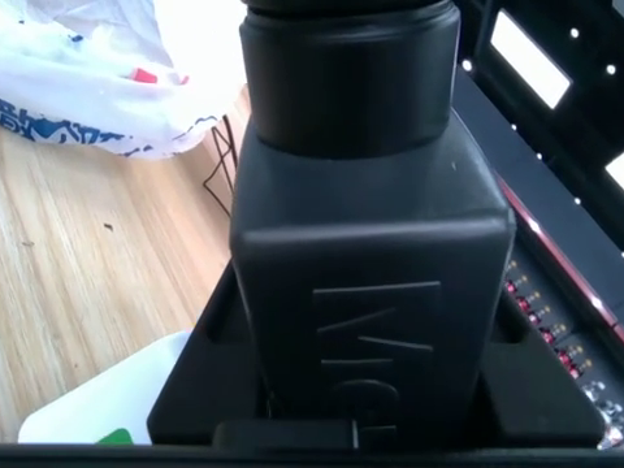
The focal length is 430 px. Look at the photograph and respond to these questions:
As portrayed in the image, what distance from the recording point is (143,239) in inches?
10.31

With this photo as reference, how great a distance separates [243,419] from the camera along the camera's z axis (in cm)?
6.3

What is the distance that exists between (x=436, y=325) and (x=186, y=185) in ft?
1.25

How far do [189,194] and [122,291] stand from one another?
0.21 m

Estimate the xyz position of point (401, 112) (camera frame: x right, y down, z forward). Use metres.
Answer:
(0.012, -0.017, 0.058)

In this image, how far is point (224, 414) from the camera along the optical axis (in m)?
0.07

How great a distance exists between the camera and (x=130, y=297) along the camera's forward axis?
0.692 ft

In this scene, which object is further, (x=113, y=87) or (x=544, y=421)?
(x=113, y=87)

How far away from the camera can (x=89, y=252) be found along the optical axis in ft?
0.66

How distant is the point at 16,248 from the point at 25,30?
3.44 inches

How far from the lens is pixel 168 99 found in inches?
9.42

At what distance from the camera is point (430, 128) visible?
0.06 meters

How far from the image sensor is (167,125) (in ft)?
0.82

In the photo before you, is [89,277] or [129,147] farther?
[129,147]

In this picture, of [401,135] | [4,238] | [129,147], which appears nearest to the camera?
[401,135]

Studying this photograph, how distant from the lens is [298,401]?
0.07 meters

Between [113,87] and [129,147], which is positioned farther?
[129,147]

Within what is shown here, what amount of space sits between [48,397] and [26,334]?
2.3cm

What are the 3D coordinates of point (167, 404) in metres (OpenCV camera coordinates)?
(-0.024, 0.028, 0.069)

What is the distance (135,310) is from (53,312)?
0.05 metres

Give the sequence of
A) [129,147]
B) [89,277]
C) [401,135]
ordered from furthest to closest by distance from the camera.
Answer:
1. [129,147]
2. [89,277]
3. [401,135]

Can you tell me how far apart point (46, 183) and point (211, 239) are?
180 millimetres

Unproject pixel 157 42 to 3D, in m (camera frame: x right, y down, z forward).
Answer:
(-0.133, -0.165, 0.362)
